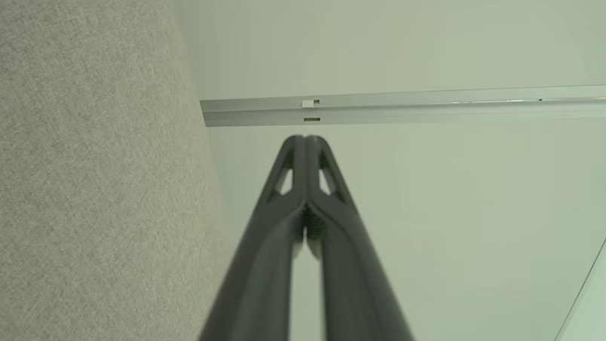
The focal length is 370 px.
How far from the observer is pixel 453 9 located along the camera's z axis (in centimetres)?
60.4

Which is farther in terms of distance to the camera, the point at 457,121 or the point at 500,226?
the point at 500,226

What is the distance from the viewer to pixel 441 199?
840 millimetres

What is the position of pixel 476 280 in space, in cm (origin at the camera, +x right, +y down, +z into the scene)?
(44.2, 27.7, 97.8)

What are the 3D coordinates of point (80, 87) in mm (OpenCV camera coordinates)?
(-153, -56, 239)

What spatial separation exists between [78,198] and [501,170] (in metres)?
0.79

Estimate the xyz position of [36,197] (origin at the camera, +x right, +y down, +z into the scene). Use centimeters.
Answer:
(-16.1, 1.7, 21.6)

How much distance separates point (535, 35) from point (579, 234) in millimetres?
518

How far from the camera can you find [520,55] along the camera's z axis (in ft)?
2.13

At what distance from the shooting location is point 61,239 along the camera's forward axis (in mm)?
238

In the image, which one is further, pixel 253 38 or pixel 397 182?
pixel 397 182

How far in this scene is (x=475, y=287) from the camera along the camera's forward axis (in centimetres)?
99.5

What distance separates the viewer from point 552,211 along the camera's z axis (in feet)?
2.77

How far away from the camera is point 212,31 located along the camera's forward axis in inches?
25.23

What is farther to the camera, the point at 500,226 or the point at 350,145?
the point at 500,226

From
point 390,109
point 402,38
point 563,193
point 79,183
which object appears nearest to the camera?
point 79,183

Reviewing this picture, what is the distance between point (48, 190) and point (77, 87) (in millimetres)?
71

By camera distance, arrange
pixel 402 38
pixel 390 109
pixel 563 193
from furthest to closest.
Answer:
pixel 563 193 → pixel 390 109 → pixel 402 38

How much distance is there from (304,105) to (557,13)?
18.53 inches

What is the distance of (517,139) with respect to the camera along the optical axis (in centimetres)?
74.4

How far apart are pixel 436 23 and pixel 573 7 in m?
0.23

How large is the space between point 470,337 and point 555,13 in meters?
0.91

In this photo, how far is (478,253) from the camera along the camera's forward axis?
926mm
